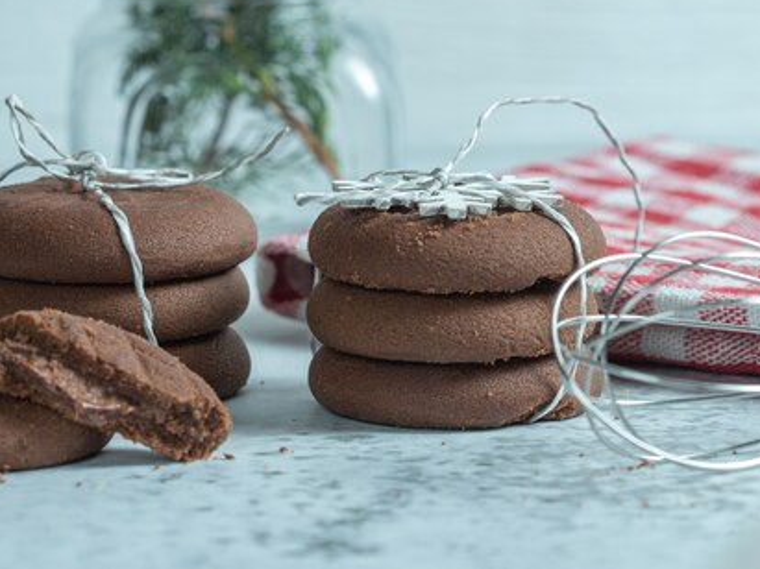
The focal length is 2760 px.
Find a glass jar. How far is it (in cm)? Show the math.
Pixel: (237, 58)
Edges: (85, 24), (400, 102)
Apparent size = sqrt((400 - 85)^2 + (102 - 24)^2) = 325 px
Real size ≈ 8.7 cm
Distance = focal length * real size / apparent size = 2760 * 8.7 / 325 = 73.9 cm
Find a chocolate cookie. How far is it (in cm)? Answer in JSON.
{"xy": [95, 241], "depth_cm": 55.5}
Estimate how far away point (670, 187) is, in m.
0.725
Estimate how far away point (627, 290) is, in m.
0.600
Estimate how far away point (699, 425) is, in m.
0.556
